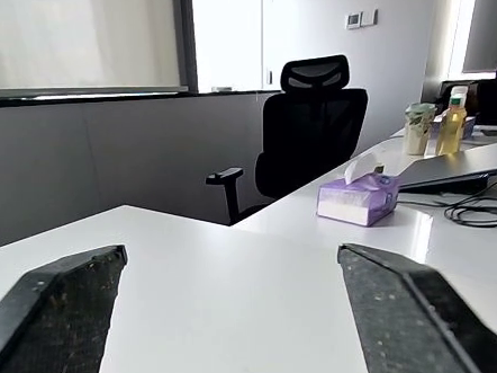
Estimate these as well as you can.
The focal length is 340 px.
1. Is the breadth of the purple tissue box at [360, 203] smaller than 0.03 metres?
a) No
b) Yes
a
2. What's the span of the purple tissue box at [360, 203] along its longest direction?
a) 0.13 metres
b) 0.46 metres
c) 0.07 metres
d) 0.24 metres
a
